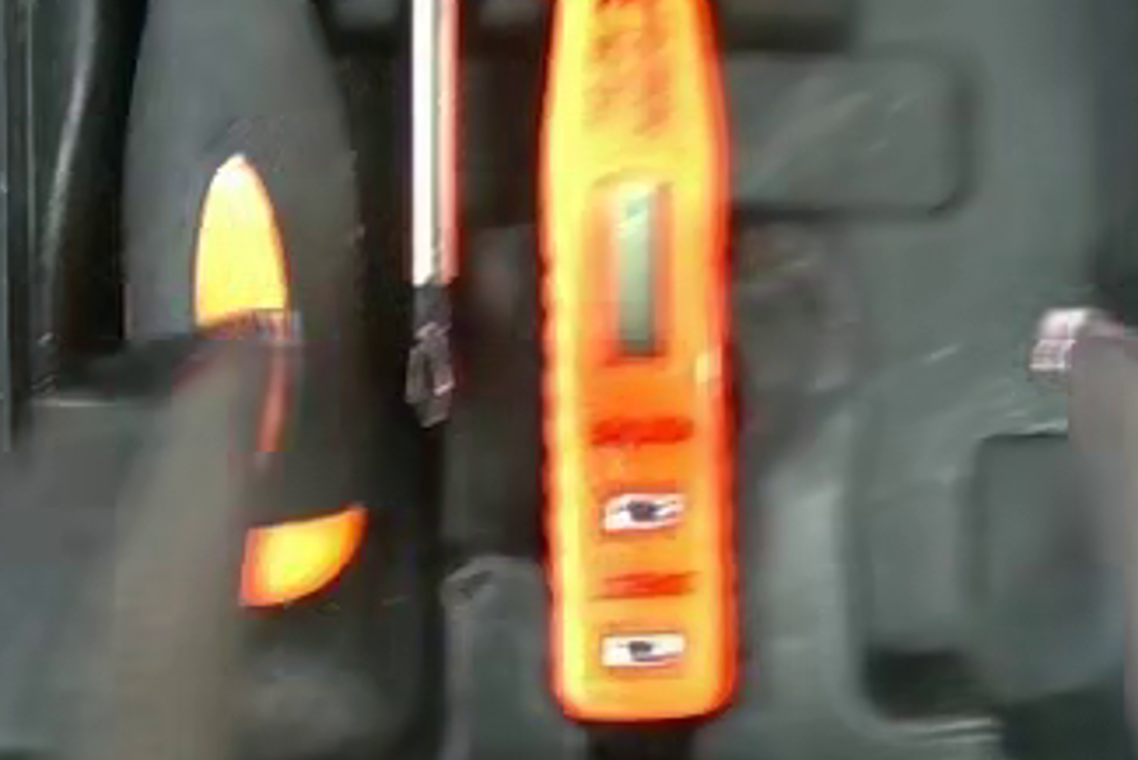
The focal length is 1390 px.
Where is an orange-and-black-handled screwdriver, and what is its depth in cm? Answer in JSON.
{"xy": [639, 110], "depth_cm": 14.0}
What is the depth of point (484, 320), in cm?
15.1
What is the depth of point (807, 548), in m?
0.151
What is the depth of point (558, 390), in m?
0.141
